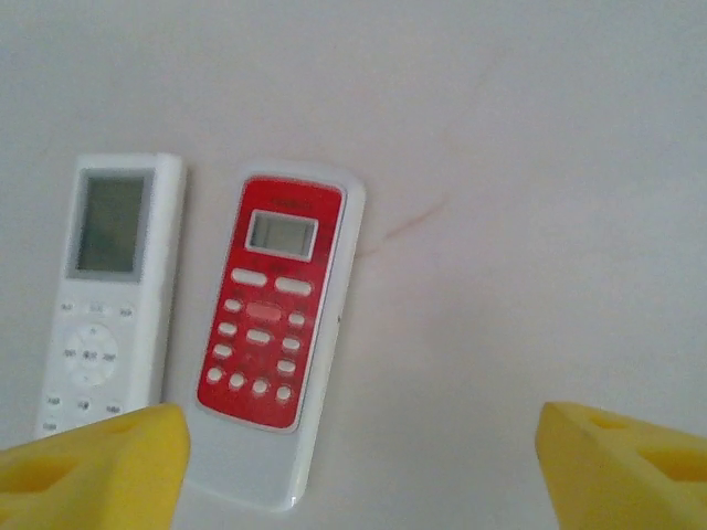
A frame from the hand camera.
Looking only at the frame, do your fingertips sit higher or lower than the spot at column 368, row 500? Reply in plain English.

The fingertips are higher in the frame.

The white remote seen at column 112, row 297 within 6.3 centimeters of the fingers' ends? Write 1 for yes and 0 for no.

0

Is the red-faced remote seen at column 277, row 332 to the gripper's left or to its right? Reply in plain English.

I'd say left.

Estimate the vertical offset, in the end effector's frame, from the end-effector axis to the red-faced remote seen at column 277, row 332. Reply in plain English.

Move 2.5 centimeters down.

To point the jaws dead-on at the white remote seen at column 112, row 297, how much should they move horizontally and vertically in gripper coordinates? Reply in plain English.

Shift 10.9 centimeters left and 2.4 centimeters down.

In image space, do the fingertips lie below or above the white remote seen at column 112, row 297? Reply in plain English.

In the picture, the fingertips are below the white remote seen at column 112, row 297.

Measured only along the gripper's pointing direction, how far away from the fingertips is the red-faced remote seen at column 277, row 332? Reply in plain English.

Roughly 7.2 centimeters.

